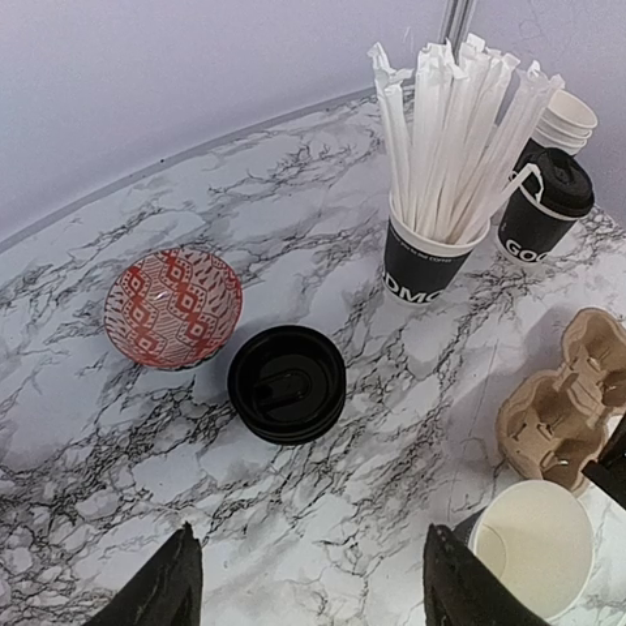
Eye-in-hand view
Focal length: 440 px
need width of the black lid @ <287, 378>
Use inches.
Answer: 3.5 inches
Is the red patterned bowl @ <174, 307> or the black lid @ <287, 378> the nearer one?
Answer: The black lid
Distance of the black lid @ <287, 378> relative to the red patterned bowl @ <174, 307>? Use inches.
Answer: 5.3 inches
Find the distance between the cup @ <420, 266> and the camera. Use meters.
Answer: 0.361 meters
